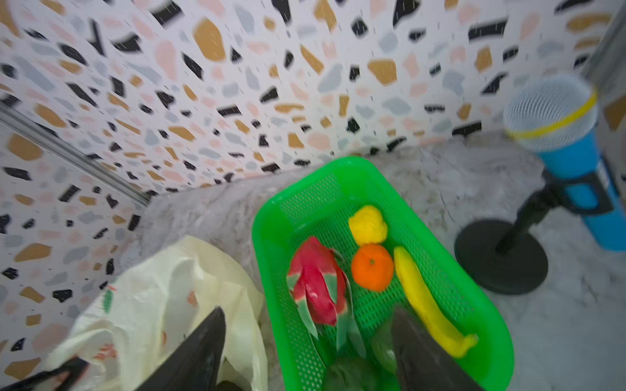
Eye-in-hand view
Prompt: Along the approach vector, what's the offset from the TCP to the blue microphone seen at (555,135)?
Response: Looks like 0.106 m.

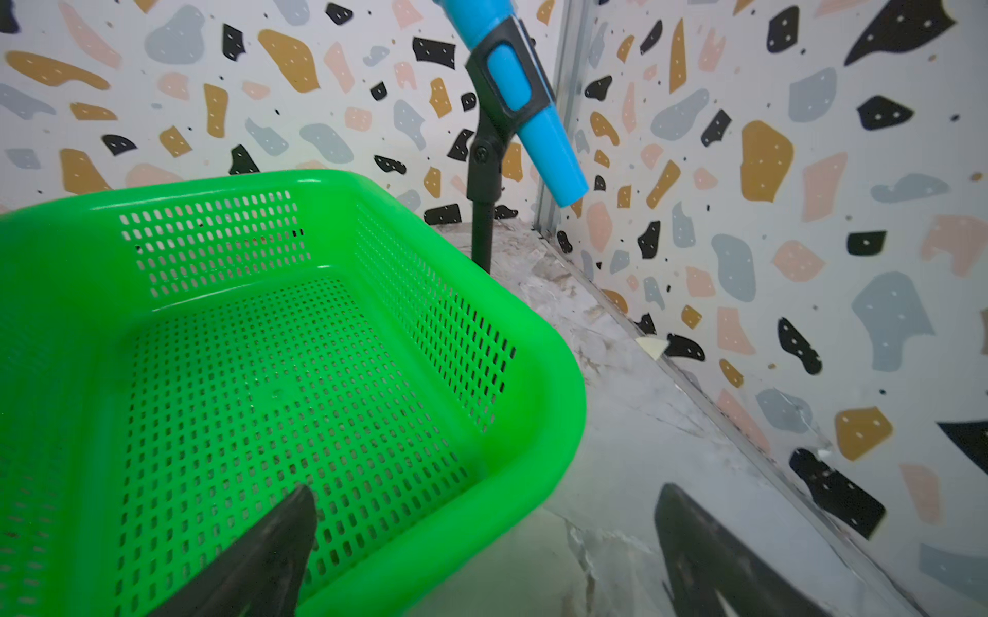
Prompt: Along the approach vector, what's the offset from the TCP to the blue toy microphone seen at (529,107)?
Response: Looks like 0.158 m.

